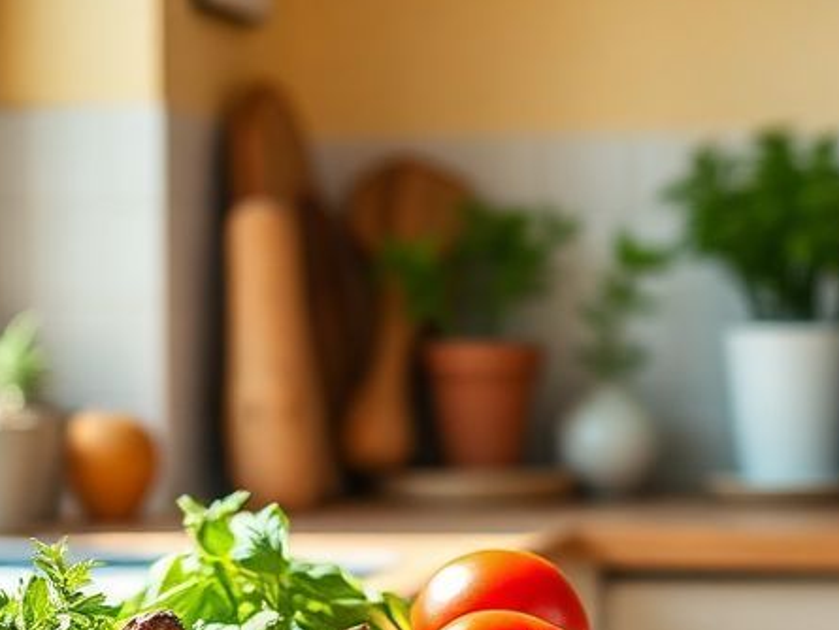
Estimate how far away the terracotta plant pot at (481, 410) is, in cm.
318.0
